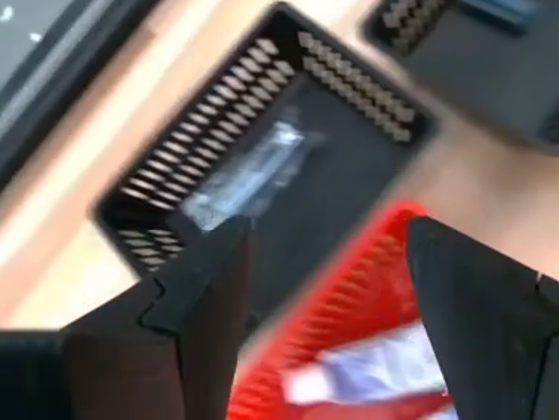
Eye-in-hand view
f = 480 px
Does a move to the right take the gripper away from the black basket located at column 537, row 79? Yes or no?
no
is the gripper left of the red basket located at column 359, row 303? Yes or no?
yes
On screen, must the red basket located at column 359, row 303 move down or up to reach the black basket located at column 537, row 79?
up
